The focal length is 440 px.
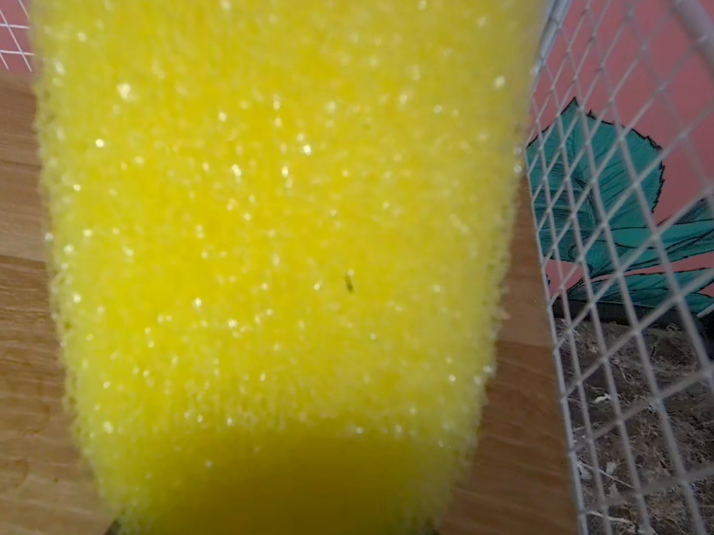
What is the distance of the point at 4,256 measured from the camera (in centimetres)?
13.2

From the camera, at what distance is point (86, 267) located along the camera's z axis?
0.055 metres

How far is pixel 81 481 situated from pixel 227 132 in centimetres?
9.8

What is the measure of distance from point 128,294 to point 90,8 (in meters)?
0.033

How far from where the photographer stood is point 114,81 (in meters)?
0.049

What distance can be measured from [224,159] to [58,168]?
0.023 metres

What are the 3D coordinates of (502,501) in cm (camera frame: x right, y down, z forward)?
(3.2, 5.1, 11.5)

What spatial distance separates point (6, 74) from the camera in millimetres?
181

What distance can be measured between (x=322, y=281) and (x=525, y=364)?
9.2 centimetres

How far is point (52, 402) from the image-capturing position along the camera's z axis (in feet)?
0.361

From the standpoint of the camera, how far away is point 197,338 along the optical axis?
58 millimetres

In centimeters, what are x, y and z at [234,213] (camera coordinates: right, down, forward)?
(-1.6, -0.7, 5.5)

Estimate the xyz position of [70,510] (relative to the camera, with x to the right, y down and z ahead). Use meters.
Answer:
(-0.070, 0.056, 0.098)

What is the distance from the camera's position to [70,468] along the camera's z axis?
0.338 feet

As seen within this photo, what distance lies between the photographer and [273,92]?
5.3 centimetres

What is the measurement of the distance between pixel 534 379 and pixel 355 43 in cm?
10.6

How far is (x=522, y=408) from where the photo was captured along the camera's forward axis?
12.8 cm

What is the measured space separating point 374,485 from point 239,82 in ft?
0.184
